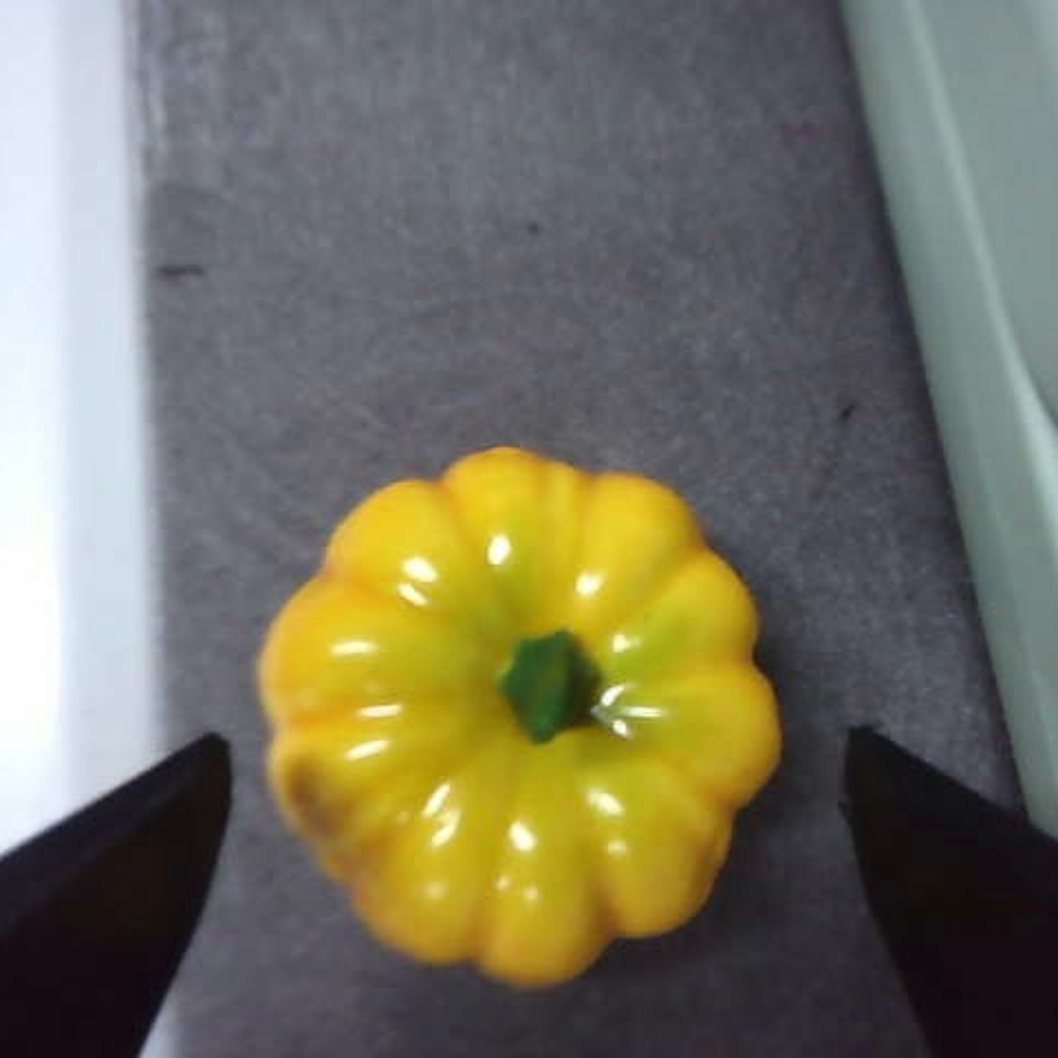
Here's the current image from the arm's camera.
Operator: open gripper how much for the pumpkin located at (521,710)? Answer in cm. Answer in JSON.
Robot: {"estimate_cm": 7.5}
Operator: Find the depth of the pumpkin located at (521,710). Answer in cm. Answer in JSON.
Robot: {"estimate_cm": 13.9}
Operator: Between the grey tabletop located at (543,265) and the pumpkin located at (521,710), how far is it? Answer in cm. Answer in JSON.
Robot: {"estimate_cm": 11.0}
